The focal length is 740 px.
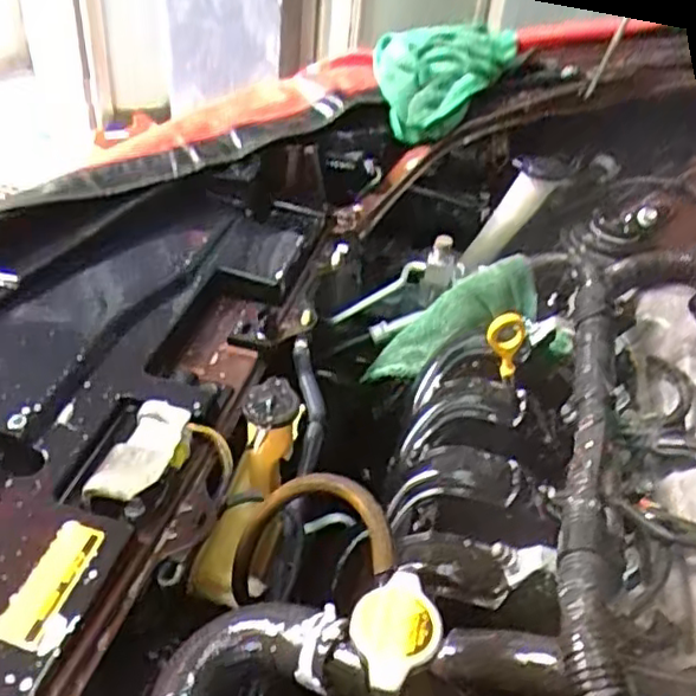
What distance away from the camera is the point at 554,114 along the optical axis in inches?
32.15

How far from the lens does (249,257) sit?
0.73 metres

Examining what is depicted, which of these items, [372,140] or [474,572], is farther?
[372,140]

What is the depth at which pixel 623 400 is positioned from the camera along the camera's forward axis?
611 millimetres

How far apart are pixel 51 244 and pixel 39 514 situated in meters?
0.26

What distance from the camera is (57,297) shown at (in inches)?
23.50

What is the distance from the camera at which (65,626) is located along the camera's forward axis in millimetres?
409

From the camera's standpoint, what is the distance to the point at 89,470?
48.1cm

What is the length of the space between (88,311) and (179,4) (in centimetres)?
114.1

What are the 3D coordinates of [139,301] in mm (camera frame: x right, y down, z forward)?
(-174, -39, 616)

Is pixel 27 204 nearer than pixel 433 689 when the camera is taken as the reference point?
No

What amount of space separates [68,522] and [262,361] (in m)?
0.22

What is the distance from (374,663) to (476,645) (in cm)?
12.3

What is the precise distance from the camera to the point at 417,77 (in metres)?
0.77

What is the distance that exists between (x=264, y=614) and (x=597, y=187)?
65.3 centimetres

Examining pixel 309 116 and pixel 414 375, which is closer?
pixel 414 375

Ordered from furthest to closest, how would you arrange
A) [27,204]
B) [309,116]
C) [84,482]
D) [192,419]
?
[309,116] → [27,204] → [192,419] → [84,482]

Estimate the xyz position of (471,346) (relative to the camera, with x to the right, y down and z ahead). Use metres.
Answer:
(0.107, -0.002, 0.644)

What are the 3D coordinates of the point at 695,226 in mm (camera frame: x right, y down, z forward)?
(378, -132, 807)

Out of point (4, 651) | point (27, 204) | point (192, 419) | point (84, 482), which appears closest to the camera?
point (4, 651)

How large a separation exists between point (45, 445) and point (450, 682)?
0.972 feet

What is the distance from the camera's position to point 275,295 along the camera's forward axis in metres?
0.66

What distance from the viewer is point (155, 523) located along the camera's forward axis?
0.48 meters
